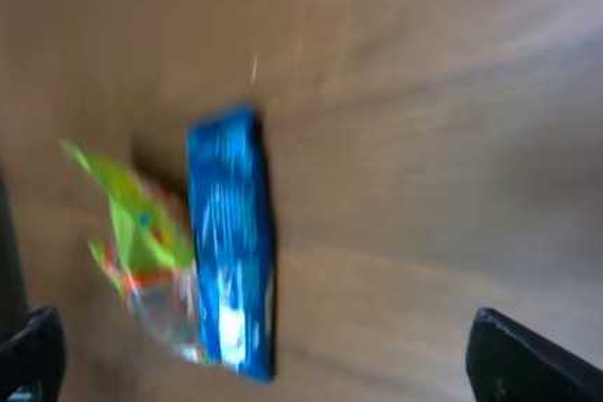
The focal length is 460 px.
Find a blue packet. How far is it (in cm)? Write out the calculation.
Pixel: (227, 159)
Opposite edges: (221, 116), (245, 375)
Span in the image = sqrt((245 - 221)^2 + (375 - 116)^2) = 260 px
Actual span: about 17.6 cm
Depth = focal length * actual span / span in the image = 460 * 17.6 / 260 = 31.1 cm
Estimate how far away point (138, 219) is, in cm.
29.0
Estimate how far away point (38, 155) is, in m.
0.498
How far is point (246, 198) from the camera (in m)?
0.284
